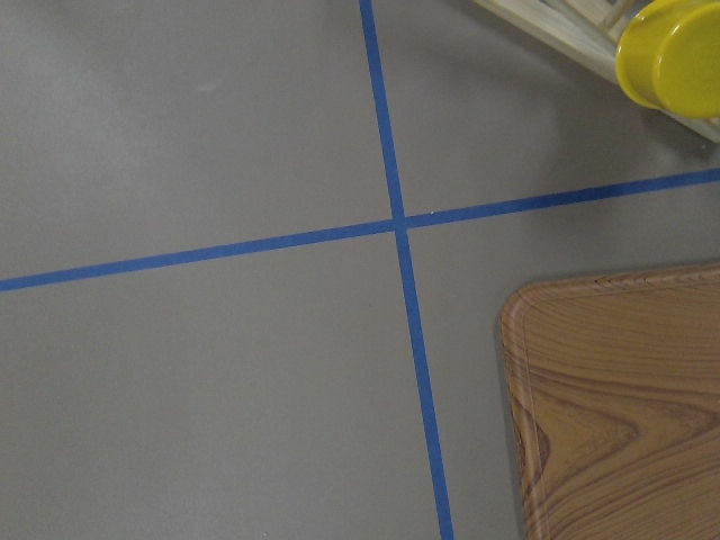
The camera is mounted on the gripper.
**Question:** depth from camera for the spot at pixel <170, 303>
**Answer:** 17.1 in.

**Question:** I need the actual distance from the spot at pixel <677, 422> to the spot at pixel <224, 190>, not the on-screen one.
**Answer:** 15.4 in.

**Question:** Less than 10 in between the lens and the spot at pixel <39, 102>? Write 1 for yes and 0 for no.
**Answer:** 0

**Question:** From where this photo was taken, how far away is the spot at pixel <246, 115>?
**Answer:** 17.1 in.

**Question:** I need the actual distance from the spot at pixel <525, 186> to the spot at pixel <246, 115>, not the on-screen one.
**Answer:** 9.2 in.

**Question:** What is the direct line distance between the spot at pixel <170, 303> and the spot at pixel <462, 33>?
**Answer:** 12.8 in.

